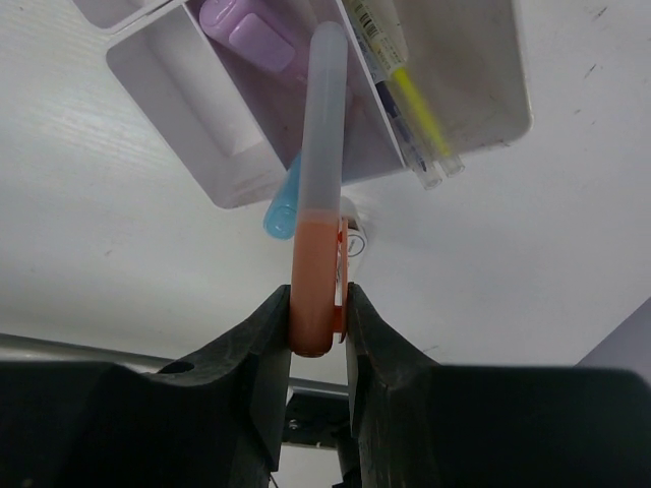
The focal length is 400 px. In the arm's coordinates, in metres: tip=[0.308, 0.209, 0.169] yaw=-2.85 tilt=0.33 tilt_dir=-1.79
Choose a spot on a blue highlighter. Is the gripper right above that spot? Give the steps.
Blue highlighter: at (279, 224)
Spot straight below the gripper: (318, 292)
Gap right in the picture: about -0.012 m
Gap up in the picture: about 0.018 m
Picture right, in the arm's axes = (cos(yaw), sin(yaw)) = (cos(-2.85), sin(-2.85)) = (-0.958, -0.287)
Picture up, in the arm's axes = (-sin(yaw), cos(yaw)) = (0.287, -0.958)
Move = gap right * picture right + gap up * picture up = -0.012 * (-0.958, -0.287) + 0.018 * (0.287, -0.958) = (0.017, -0.014) m
Goal = tip + move = (0.308, 0.209) + (0.017, -0.014) = (0.325, 0.195) m
Distance to move = sqrt(0.017^2 + (-0.014)^2) = 0.022 m
Lined up (within 0.02 m)? 0.022 >= 0.02, so no
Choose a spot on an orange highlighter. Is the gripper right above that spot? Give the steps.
Orange highlighter: at (312, 314)
Spot straight below the gripper: (318, 292)
Gap right in the picture: about -0.004 m
Gap up in the picture: about 0.012 m (as if seen from straight overhead; perspective puts the point's pixel below the landing spot)
Picture right, in the arm's axes = (cos(yaw), sin(yaw)) = (cos(-2.85), sin(-2.85)) = (-0.958, -0.287)
Picture up, in the arm's axes = (-sin(yaw), cos(yaw)) = (0.287, -0.958)
Move = gap right * picture right + gap up * picture up = -0.004 * (-0.958, -0.287) + 0.012 * (0.287, -0.958) = (0.007, -0.010) m
Goal = tip + move = (0.308, 0.209) + (0.007, -0.010) = (0.315, 0.199) m
Distance to move = sqrt(0.007^2 + (-0.010)^2) = 0.012 m
Lined up (within 0.02 m)? 0.012 < 0.02, so yes
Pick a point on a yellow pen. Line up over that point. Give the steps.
Yellow pen: at (373, 33)
Spot straight below the gripper: (318, 292)
Gap right in the picture: about 0.038 m
Gap up in the picture: about 0.077 m
Picture right, in the arm's axes = (cos(yaw), sin(yaw)) = (cos(-2.85), sin(-2.85)) = (-0.958, -0.287)
Picture up, in the arm's axes = (-sin(yaw), cos(yaw)) = (0.287, -0.958)
Move = gap right * picture right + gap up * picture up = 0.038 * (-0.958, -0.287) + 0.077 * (0.287, -0.958) = (-0.014, -0.085) m
Goal = tip + move = (0.308, 0.209) + (-0.014, -0.085) = (0.294, 0.124) m
Distance to move = sqrt((-0.014)^2 + (-0.085)^2) = 0.086 m
Lined up to begin with (within 0.02 m)? 0.086 >= 0.02, so no
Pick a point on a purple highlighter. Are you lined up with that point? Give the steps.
Purple highlighter: at (245, 25)
Spot straight below the gripper: (318, 292)
Gap right in the picture: about -0.019 m
Gap up in the picture: about 0.083 m
Picture right, in the arm's axes = (cos(yaw), sin(yaw)) = (cos(-2.85), sin(-2.85)) = (-0.958, -0.287)
Picture up, in the arm's axes = (-sin(yaw), cos(yaw)) = (0.287, -0.958)
Move = gap right * picture right + gap up * picture up = -0.019 * (-0.958, -0.287) + 0.083 * (0.287, -0.958) = (0.042, -0.074) m
Goal = tip + move = (0.308, 0.209) + (0.042, -0.074) = (0.350, 0.135) m
Distance to move = sqrt(0.042^2 + (-0.074)^2) = 0.085 m
Lined up (within 0.02 m)? 0.085 >= 0.02, so no
